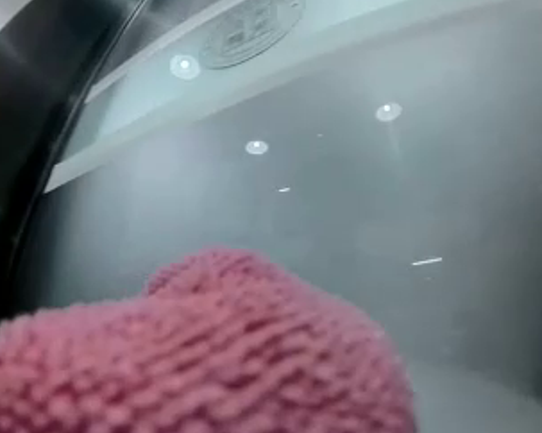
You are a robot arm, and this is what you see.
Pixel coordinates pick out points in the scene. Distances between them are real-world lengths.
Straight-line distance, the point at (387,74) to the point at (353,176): 3 in.
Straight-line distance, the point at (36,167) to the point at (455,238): 22 in.
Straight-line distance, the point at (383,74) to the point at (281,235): 4 in.
